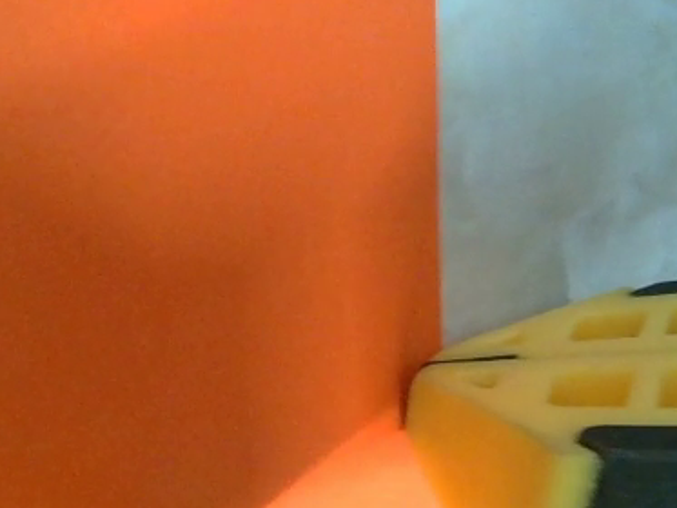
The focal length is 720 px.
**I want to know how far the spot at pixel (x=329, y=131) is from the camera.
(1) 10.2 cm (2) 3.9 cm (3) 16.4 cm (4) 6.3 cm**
1

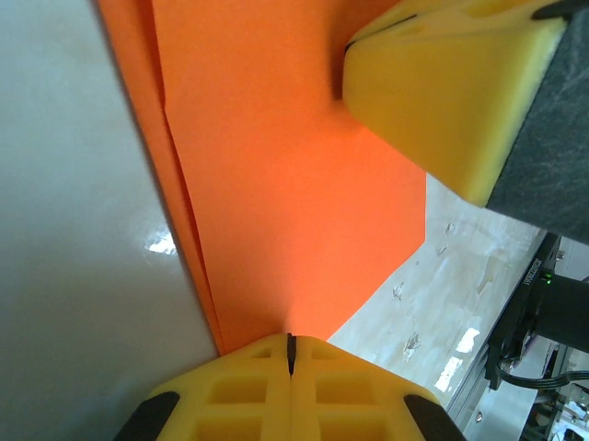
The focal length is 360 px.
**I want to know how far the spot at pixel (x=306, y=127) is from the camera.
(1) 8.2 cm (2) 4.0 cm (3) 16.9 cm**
1

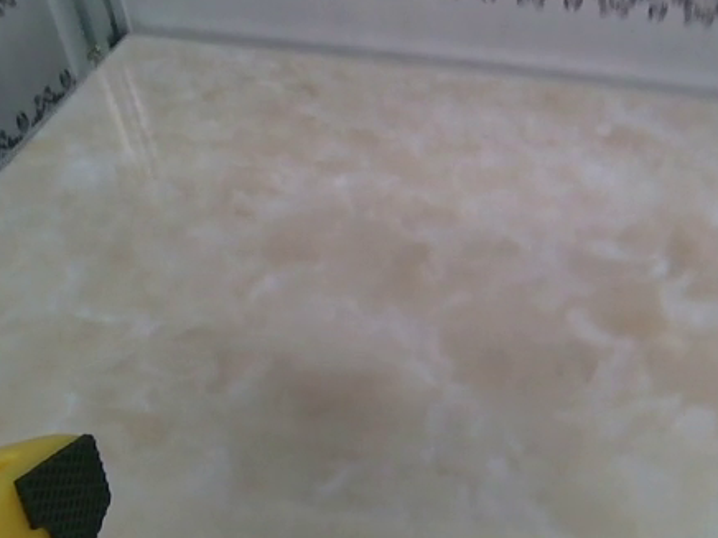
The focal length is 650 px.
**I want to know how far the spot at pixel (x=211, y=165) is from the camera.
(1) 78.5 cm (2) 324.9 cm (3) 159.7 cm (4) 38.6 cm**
4

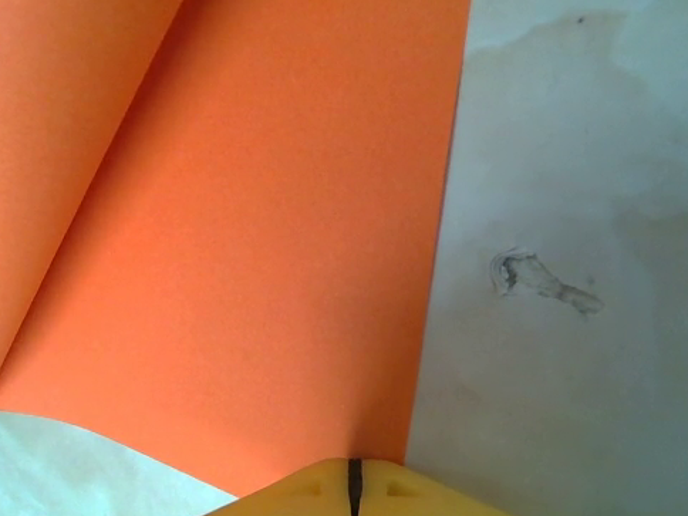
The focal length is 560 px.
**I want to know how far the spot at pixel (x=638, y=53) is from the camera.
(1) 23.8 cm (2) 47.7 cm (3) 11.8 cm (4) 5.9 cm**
4

